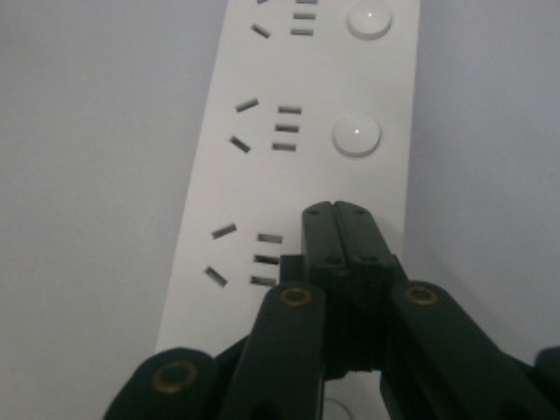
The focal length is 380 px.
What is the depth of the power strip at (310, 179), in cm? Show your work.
Physical size ≈ 6.6 cm
Opposite edges: (196, 156), (404, 198)
Size in pixels = sqrt((404 - 196)^2 + (198 - 156)^2) = 212 px
Distance from the camera = focal length * physical size / size in pixels = 380 * 6.6 / 212 = 11.8 cm
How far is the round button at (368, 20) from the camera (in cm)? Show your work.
Physical size ≈ 1.4 cm
Opposite edges: (349, 20), (391, 20)
Size in pixels = 391 - 349 = 42 px
Distance from the camera = focal length * physical size / size in pixels = 380 * 1.4 / 42 = 12.7 cm
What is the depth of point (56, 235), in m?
0.152
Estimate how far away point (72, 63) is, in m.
0.172
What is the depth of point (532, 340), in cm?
12.8
